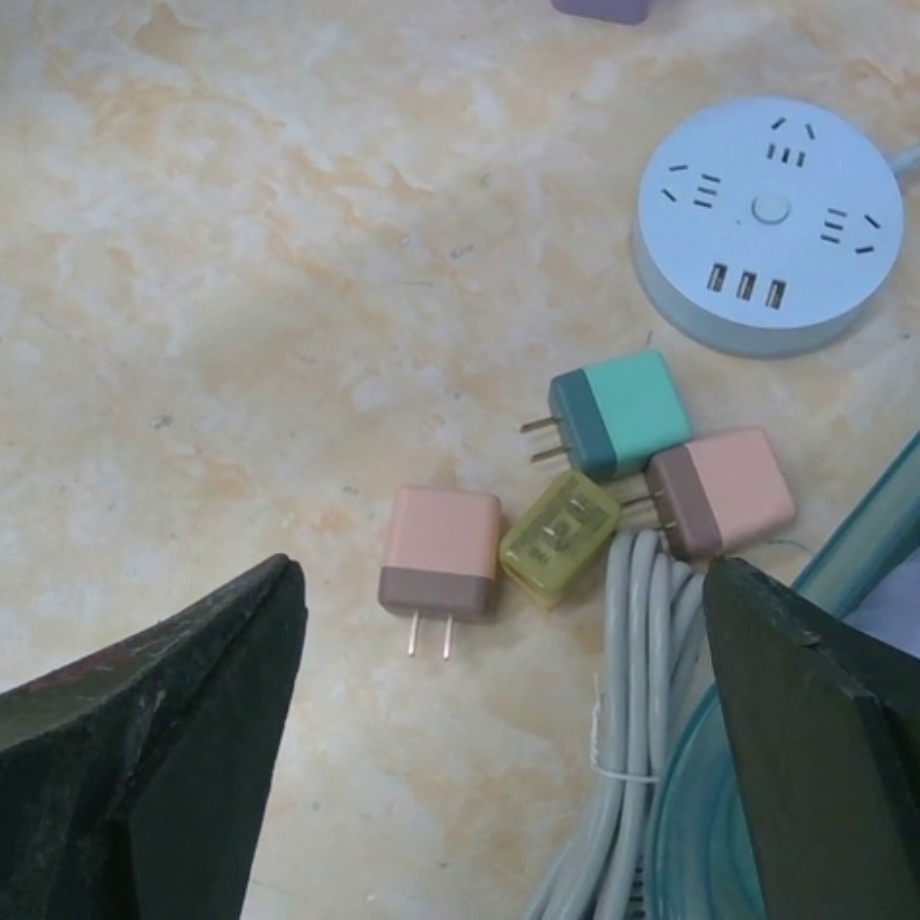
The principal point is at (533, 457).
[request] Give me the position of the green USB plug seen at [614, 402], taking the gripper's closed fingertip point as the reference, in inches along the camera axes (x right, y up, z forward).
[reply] (1.4, 1.6, 6.8)
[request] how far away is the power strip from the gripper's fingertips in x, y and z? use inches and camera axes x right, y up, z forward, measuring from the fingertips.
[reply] (4.0, 4.8, 7.7)
